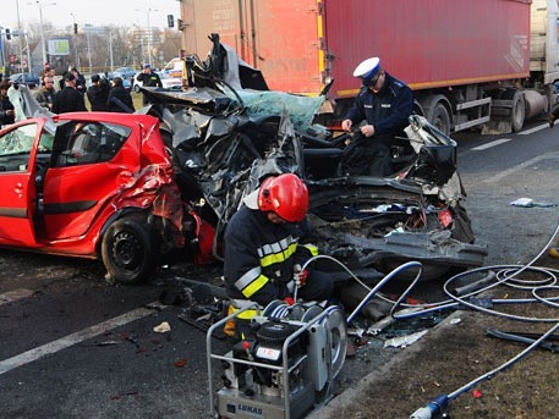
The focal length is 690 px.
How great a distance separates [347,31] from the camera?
10770 millimetres

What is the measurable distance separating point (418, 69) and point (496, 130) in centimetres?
585

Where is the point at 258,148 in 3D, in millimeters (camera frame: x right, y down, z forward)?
(-198, -582, 6609)

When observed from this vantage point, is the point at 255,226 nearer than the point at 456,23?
Yes

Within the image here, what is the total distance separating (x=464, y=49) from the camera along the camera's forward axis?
14603 millimetres

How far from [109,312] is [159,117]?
205cm

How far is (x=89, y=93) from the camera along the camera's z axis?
13.7 m

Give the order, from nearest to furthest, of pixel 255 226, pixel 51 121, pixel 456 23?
pixel 255 226
pixel 51 121
pixel 456 23

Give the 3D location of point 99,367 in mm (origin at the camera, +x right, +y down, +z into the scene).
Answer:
(-1230, 1080, 4749)

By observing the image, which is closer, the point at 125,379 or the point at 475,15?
the point at 125,379

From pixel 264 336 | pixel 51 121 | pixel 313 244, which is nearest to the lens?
pixel 264 336

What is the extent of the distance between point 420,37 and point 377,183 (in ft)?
23.5

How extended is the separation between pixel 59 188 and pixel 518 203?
18.6 feet

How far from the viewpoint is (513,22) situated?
56.0ft

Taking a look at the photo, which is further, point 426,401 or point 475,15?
point 475,15

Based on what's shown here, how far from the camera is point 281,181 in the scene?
4332mm

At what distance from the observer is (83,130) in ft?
22.0

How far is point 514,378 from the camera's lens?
410 centimetres

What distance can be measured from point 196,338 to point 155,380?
0.69m

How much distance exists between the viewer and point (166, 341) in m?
5.14

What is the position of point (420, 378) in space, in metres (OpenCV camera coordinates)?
(0.84, 1.01, 4.17)

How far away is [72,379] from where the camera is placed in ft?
15.0

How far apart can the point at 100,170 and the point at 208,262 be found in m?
1.35
